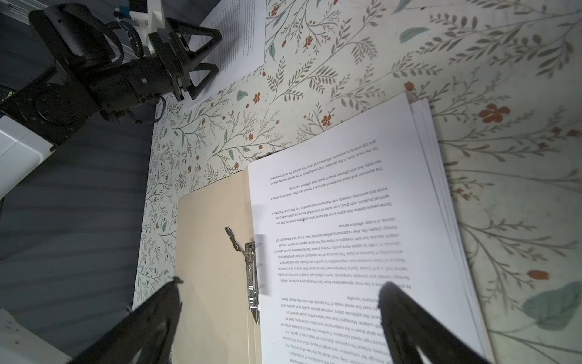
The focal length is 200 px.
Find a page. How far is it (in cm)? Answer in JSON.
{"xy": [350, 229], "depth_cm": 20.5}
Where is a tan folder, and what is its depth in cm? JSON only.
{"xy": [219, 331], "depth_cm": 32.2}
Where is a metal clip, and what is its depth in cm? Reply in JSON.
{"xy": [247, 251], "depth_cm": 27.5}
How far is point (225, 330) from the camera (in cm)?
31.2
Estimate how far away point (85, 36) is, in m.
0.269
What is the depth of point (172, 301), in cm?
8.8
